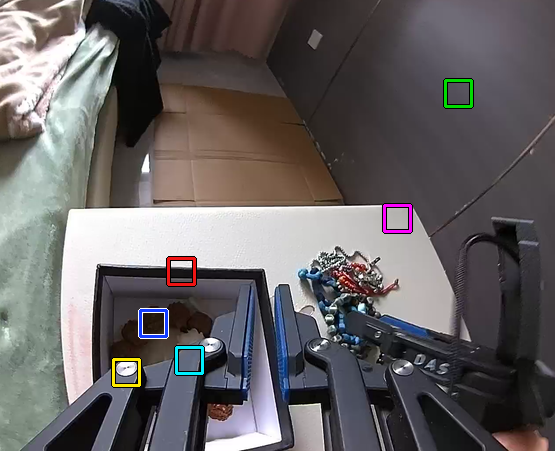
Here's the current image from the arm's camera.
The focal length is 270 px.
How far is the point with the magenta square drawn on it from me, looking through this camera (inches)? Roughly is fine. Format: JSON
{"value_in": 14}

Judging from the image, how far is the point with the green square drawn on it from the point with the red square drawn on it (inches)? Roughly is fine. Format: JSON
{"value_in": 31}

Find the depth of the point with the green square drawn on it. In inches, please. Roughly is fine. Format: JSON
{"value_in": 22}

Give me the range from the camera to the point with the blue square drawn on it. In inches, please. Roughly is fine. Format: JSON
{"value_in": 6}

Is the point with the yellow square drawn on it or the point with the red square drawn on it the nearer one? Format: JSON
{"value": "point with the yellow square drawn on it"}

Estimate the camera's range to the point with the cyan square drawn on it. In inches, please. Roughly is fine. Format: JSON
{"value_in": 3}

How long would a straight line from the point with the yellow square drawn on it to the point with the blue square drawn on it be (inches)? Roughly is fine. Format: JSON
{"value_in": 4}

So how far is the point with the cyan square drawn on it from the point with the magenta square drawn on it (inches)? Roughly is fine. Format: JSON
{"value_in": 14}

